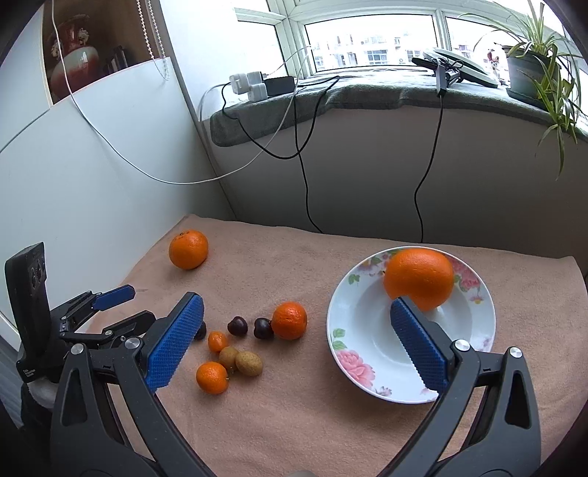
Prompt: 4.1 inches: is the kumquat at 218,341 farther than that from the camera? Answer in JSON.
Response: {"answer": true}

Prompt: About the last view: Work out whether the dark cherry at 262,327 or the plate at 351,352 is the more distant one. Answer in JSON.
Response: {"answer": "dark cherry"}

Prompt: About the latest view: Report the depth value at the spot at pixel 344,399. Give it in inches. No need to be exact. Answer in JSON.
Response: {"answer_in": 7}

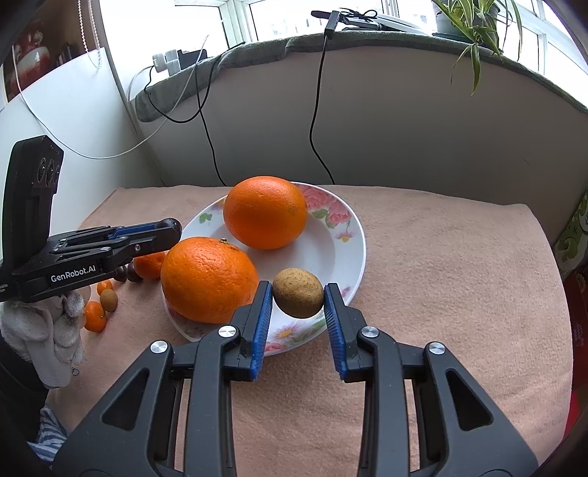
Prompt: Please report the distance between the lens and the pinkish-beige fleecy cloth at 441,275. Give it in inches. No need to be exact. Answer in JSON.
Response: {"answer_in": 6}

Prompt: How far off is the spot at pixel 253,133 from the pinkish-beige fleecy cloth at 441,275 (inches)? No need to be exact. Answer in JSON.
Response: {"answer_in": 15}

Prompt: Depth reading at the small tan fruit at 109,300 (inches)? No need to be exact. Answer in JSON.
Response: {"answer_in": 7}

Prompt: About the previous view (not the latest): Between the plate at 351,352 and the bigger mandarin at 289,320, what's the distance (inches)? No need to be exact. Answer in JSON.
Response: {"answer_in": 3}

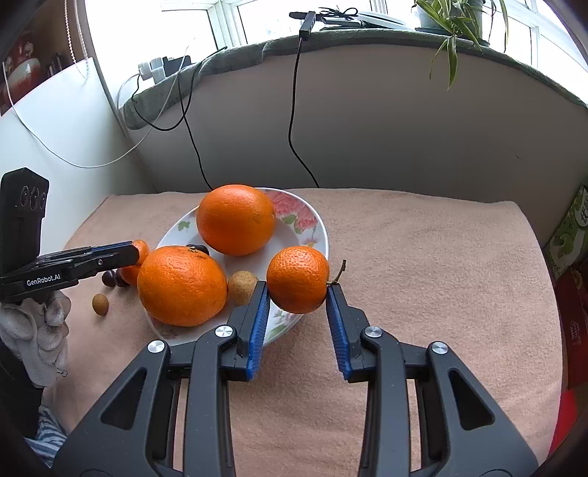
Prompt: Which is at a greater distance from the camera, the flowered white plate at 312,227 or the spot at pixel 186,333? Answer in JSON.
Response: {"answer": "flowered white plate at 312,227"}

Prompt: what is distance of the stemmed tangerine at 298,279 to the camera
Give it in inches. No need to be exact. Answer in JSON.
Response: {"answer_in": 4}

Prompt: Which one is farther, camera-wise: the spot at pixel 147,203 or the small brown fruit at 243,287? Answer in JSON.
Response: {"answer": "spot at pixel 147,203"}

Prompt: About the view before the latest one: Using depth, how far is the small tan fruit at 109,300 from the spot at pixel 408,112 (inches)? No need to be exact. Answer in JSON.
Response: {"answer_in": 19}

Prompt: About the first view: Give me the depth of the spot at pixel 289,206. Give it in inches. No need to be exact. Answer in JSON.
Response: {"answer_in": 21}

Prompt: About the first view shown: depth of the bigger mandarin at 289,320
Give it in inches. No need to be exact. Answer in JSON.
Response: {"answer_in": 8}

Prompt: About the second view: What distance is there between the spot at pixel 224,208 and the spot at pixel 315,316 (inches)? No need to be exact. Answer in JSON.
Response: {"answer_in": 5}

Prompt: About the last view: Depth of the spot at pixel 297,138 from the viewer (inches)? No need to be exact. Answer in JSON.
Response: {"answer_in": 15}

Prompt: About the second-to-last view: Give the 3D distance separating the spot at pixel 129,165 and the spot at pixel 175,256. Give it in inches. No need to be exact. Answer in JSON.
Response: {"answer_in": 21}

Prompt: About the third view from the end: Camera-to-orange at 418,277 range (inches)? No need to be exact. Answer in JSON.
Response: {"answer_in": 7}

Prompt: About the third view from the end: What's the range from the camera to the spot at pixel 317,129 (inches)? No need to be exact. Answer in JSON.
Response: {"answer_in": 15}

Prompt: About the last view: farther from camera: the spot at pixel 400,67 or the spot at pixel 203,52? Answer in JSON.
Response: {"answer": "spot at pixel 203,52"}

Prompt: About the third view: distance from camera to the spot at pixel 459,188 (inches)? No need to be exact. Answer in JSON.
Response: {"answer_in": 13}

